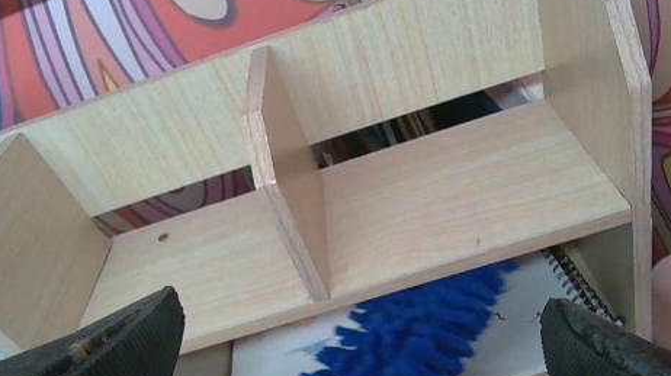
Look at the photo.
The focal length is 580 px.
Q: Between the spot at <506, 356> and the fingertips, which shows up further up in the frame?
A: the fingertips
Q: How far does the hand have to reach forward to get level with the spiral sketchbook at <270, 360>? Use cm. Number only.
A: 14.4
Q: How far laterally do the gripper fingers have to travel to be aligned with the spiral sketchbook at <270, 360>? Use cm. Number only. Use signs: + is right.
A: -7.9
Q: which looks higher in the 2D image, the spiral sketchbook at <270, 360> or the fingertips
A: the fingertips
